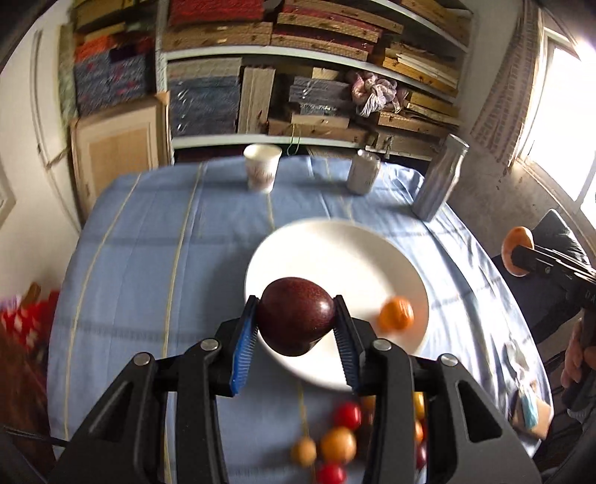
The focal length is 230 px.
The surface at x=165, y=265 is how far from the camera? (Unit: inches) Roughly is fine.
12 inches
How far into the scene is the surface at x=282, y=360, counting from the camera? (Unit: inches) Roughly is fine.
8 inches
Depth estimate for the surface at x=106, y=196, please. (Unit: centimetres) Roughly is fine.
38 centimetres
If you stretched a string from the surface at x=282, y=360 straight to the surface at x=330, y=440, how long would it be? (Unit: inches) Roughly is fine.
4 inches
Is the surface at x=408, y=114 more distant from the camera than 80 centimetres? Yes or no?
yes
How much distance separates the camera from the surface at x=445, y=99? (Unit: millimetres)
1103 millimetres
